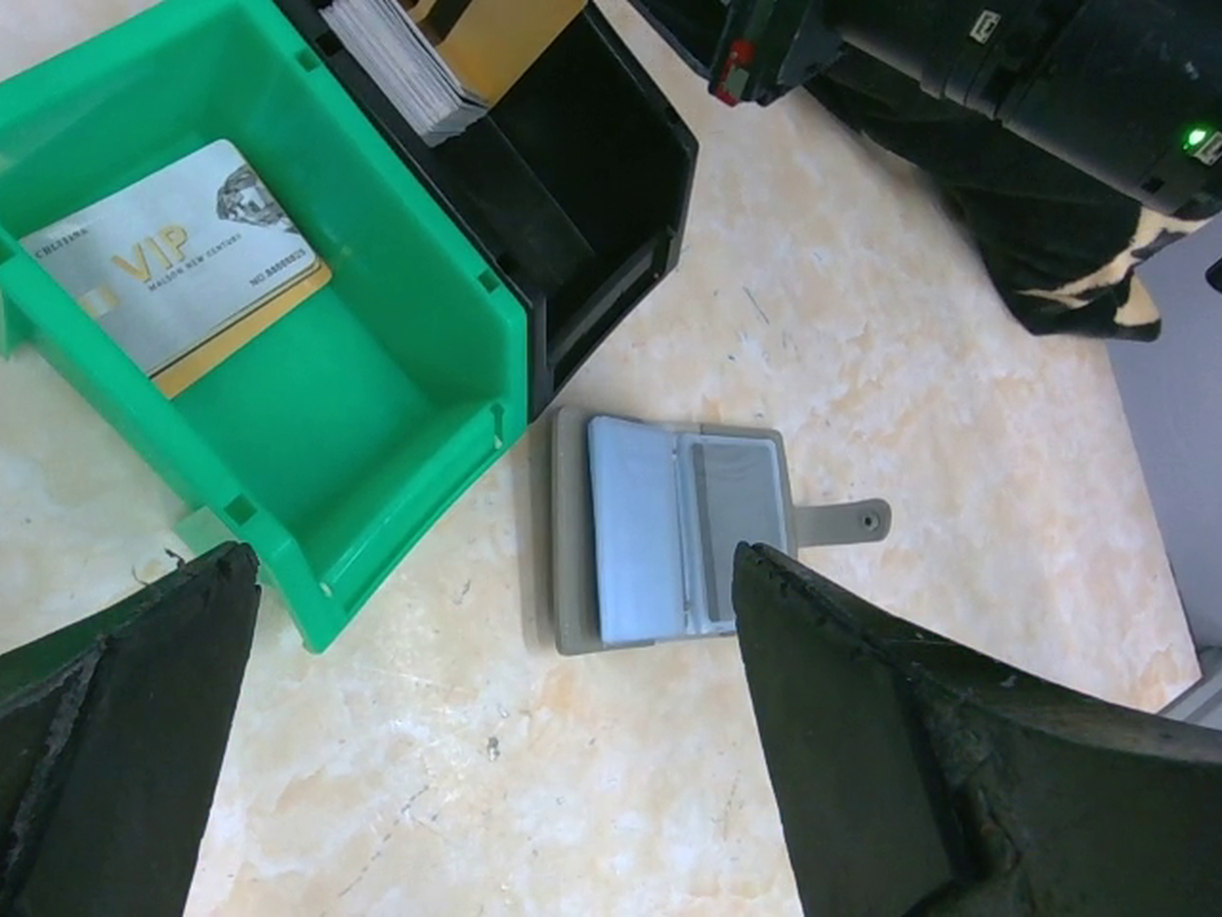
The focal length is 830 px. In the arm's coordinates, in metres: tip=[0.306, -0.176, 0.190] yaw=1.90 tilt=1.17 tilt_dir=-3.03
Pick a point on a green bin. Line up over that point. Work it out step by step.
Green bin: pixel (325, 444)
Spot straight below the gripper: (317, 607)
Error right in the image: about 0.013 m
Error up in the image: about 0.065 m
Image right, in the arm's axes = (cos(yaw), sin(yaw)) = (cos(1.90), sin(1.90)) = (-0.323, 0.946)
Image up, in the arm's axes = (-sin(yaw), cos(yaw)) = (-0.946, -0.323)
Move = error right * image right + error up * image up = 0.013 * (-0.323, 0.946) + 0.065 * (-0.946, -0.323) = (-0.066, -0.009) m
Target = tip + move = (0.306, -0.176) + (-0.066, -0.009) = (0.240, -0.185) m
Distance to move = sqrt((-0.066)^2 + (-0.009)^2) = 0.067 m
Lined up to begin with (within 0.02 m)? 0.067 >= 0.02, so no
